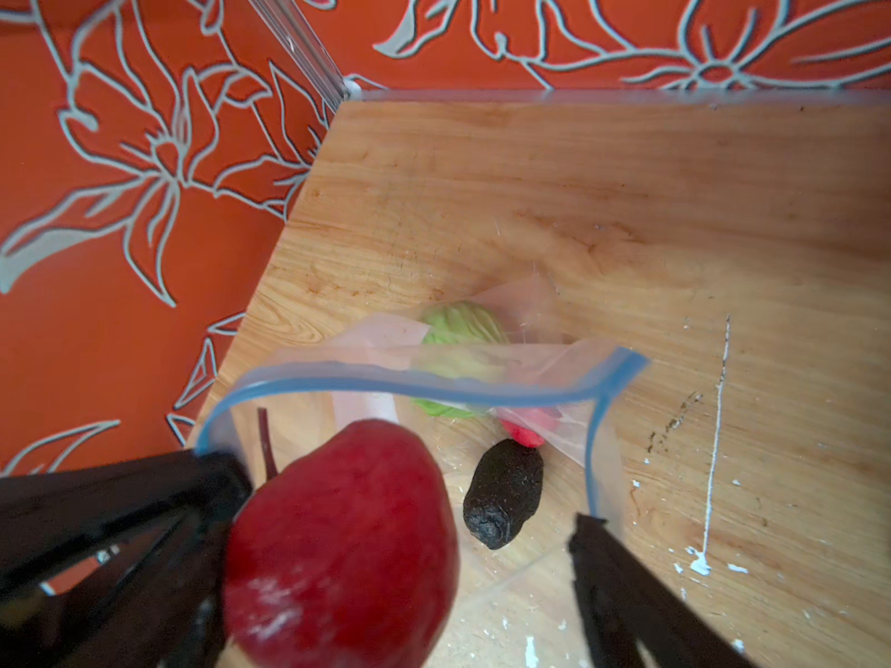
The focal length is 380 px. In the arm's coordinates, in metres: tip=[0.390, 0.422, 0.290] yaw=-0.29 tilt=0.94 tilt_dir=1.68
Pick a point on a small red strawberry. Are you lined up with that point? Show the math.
Small red strawberry: at (520, 435)
Going straight down, the gripper lands at: (401, 535)
Gap right in the image ≈ -0.013 m (as if seen from straight overhead; perspective puts the point's pixel right of the landing spot)
Gap up in the image ≈ 0.043 m
Image right, in the arm's axes = (cos(yaw), sin(yaw)) = (cos(-0.29), sin(-0.29)) = (0.958, -0.286)
Image up, in the arm's axes = (-sin(yaw), cos(yaw)) = (0.286, 0.958)
Move = gap right · image right + gap up · image up = -0.013 · (0.958, -0.286) + 0.043 · (0.286, 0.958) = (0.000, 0.045) m
New position = tip + move = (0.390, 0.422) + (0.000, 0.045) = (0.390, 0.467) m
Length of the move = √(0.000² + 0.045²) = 0.045 m
Lined up (within 0.02 m)? 0.045 ≥ 0.02, so no
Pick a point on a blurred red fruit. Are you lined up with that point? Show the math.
Blurred red fruit: at (346, 544)
Going straight down, the gripper lands at: (401, 535)
Gap right in the image ≈ -0.005 m
Gap up in the image ≈ 0.000 m
Image right, in the arm's axes = (cos(yaw), sin(yaw)) = (cos(-0.29), sin(-0.29)) = (0.958, -0.286)
Image up, in the arm's axes = (-sin(yaw), cos(yaw)) = (0.286, 0.958)
Move = gap right · image right + gap up · image up = -0.005 · (0.958, -0.286) + 0.000 · (0.286, 0.958) = (-0.005, 0.001) m
New position = tip + move = (0.390, 0.422) + (-0.005, 0.001) = (0.385, 0.423) m
Length of the move = √((-0.005)² + 0.001²) = 0.005 m
Lined up (within 0.02 m)? 0.005 < 0.02, so yes
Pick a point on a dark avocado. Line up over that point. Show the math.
Dark avocado: at (506, 501)
Going straight down, the gripper lands at: (401, 535)
Gap right in the image ≈ -0.020 m (as if seen from straight overhead; perspective puts the point's pixel right of the landing spot)
Gap up in the image ≈ -0.002 m
Image right, in the arm's axes = (cos(yaw), sin(yaw)) = (cos(-0.29), sin(-0.29)) = (0.958, -0.286)
Image up, in the arm's axes = (-sin(yaw), cos(yaw)) = (0.286, 0.958)
Move = gap right · image right + gap up · image up = -0.020 · (0.958, -0.286) + (-0.002) · (0.286, 0.958) = (-0.020, 0.004) m
New position = tip + move = (0.390, 0.422) + (-0.020, 0.004) = (0.370, 0.426) m
Length of the move = √((-0.020)² + 0.004²) = 0.02040 m
Lined up before the move (within 0.02 m)? 0.02040 ≥ 0.02, so no
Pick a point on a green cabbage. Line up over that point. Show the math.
Green cabbage: at (463, 329)
Going straight down, the gripper lands at: (401, 535)
Gap right in the image ≈ -0.037 m (as if seen from straight overhead; perspective puts the point's pixel right of the landing spot)
Gap up in the image ≈ 0.115 m
Image right, in the arm's axes = (cos(yaw), sin(yaw)) = (cos(-0.29), sin(-0.29)) = (0.958, -0.286)
Image up, in the arm's axes = (-sin(yaw), cos(yaw)) = (0.286, 0.958)
Move = gap right · image right + gap up · image up = -0.037 · (0.958, -0.286) + 0.115 · (0.286, 0.958) = (-0.003, 0.121) m
New position = tip + move = (0.390, 0.422) + (-0.003, 0.121) = (0.387, 0.543) m
Length of the move = √((-0.003)² + 0.121²) = 0.121 m
Lined up before the move (within 0.02 m)? 0.121 ≥ 0.02, so no
